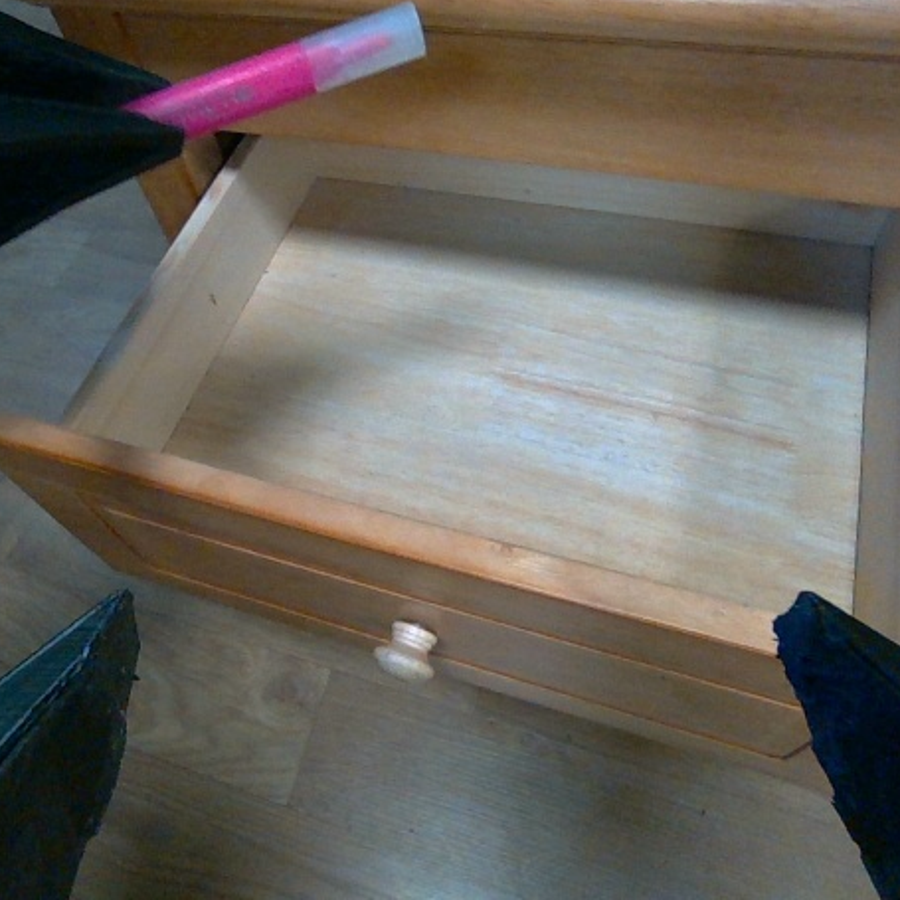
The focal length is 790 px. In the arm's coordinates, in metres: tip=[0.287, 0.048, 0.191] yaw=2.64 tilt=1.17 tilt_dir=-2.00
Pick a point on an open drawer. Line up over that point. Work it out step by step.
Open drawer: pixel (400, 564)
Where the gripper would land: below the image
Gap right in the image ≈ -0.024 m
Gap up in the image ≈ 0.081 m
Image right, in the arm's axes = (cos(yaw), sin(yaw)) = (cos(2.64), sin(2.64)) = (-0.877, 0.481)
Image up, in the arm's axes = (-sin(yaw), cos(yaw)) = (-0.481, -0.877)
Move = gap right · image right + gap up · image up = -0.024 · (-0.877, 0.481) + 0.081 · (-0.481, -0.877) = (-0.018, -0.083) m
Target = tip + move = (0.287, 0.048) + (-0.018, -0.083) = (0.269, -0.035) m
Distance to move = √((-0.018)² + (-0.083)²) = 0.085 m
Lined up to begin with (within 0.02 m)? 0.085 ≥ 0.02, so no
